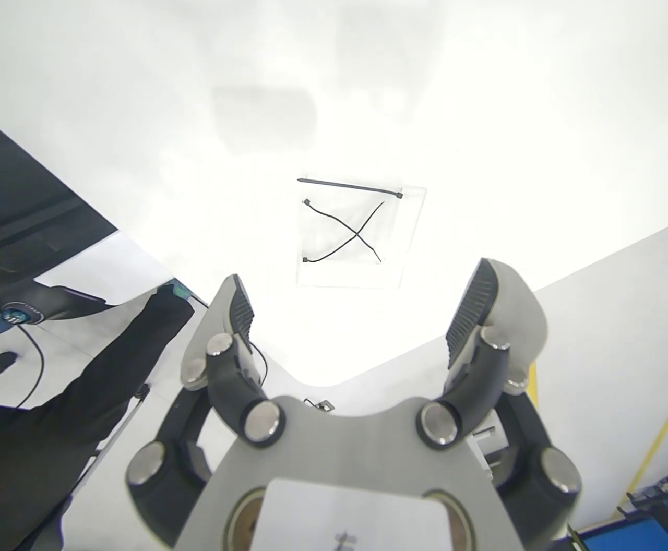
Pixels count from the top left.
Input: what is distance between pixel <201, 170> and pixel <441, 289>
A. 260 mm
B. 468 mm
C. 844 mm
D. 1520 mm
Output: A
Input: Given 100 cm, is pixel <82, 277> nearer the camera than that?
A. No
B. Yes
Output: B
